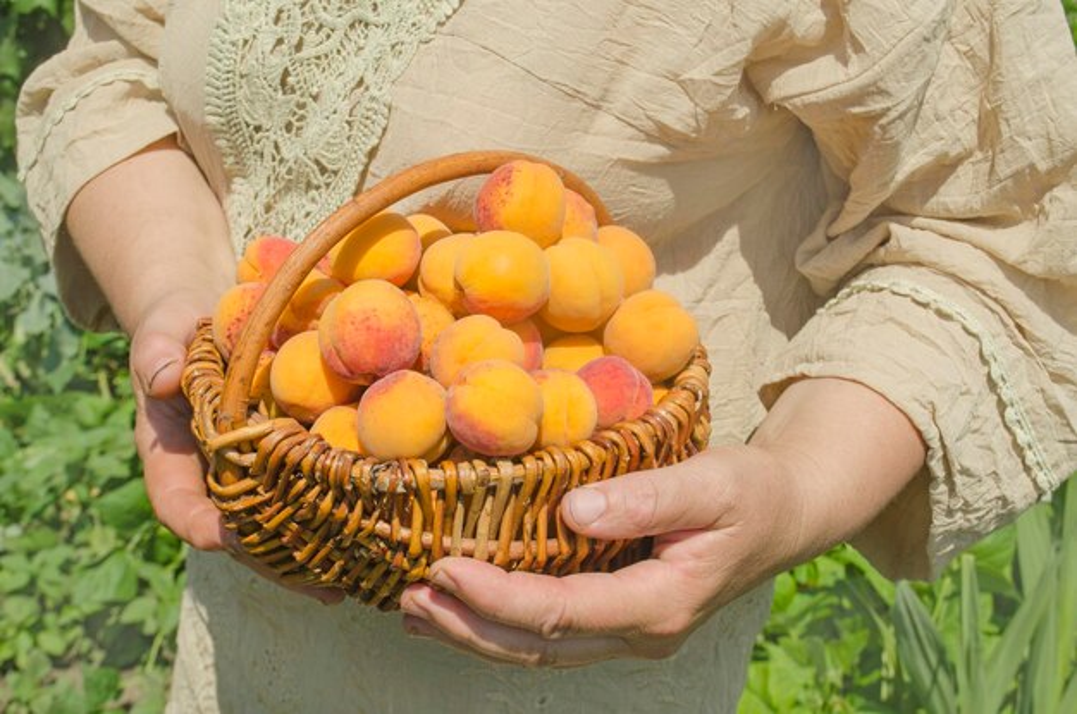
The pile of apricot at (468, 327) lies at a distance from the basket handle at (334, 234) of about 8.9 cm.
Measured from the camera, the red blushed apricot at (369, 331) is 97.2 cm away.
In camera coordinates, the basket handle has a depth of 96.1 cm.
The real-world distance between the red blushed apricot at (369, 331) and the wicker basket at (405, 498) is approximately 8.9 cm.
The pile of apricot at (468, 327) is at a depth of 99.9 cm.
Along the camera's viewing axis, the wicker basket is 94.6 cm out.
Seen from the camera, the basket rim lies at a depth of 93.7 cm.
The z-distance from the camera to the spot at (102, 183) is 120.4 cm.
